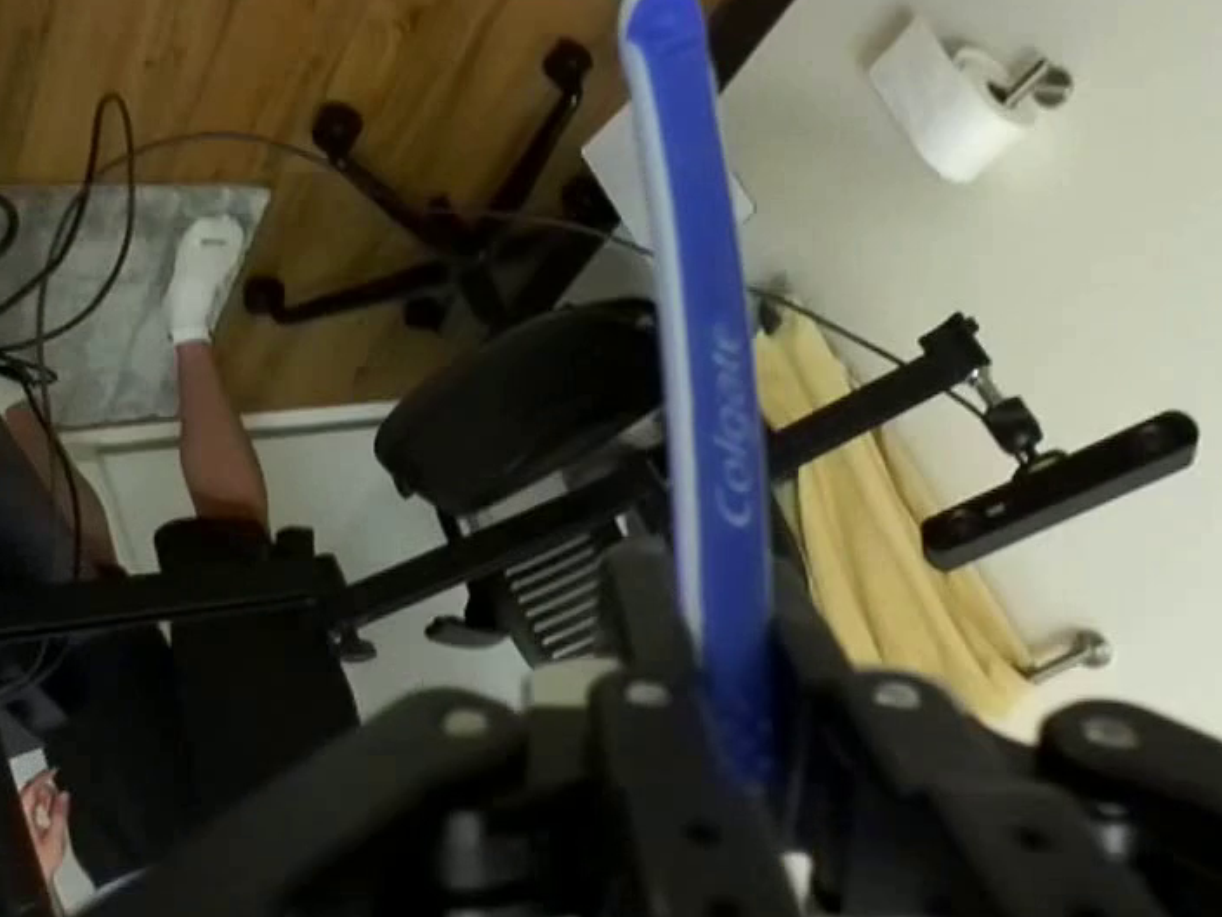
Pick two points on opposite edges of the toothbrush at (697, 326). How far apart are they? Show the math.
Physical size ≈ 1.0 cm
Edge pixels: (660, 331), (746, 321)
Apparent size = √((746 − 660)² + (331 − 321)²) = 87 px
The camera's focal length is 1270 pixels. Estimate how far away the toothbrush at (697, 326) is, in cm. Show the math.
Depth = focal length × physical size / apparent size = 1270 × 1.0 / 87 = 14.6 cm
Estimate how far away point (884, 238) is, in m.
1.58
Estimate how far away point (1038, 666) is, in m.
1.47
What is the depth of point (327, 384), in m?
2.27
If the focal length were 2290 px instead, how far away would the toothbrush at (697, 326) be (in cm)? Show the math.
Depth = focal length × physical size / apparent size = 2290 × 1.0 / 87 = 26.3 cm
